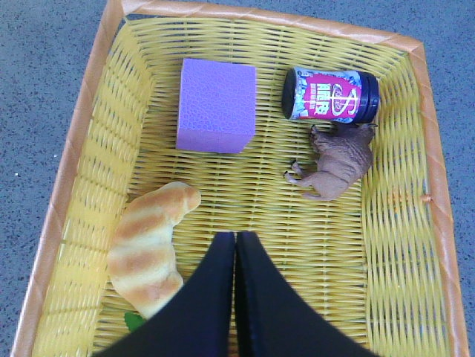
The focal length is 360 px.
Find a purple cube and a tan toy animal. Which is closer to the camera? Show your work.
Purple cube: at (217, 111), depth ≈ 28.7 cm
Tan toy animal: at (345, 159), depth ≈ 32.2 cm
Comparison: 28.7 < 32.2
Closer to the camera: purple cube
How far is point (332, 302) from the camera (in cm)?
31.2
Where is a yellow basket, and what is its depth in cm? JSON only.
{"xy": [367, 256], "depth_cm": 32.5}
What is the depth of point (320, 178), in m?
0.323
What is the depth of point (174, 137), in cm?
33.5
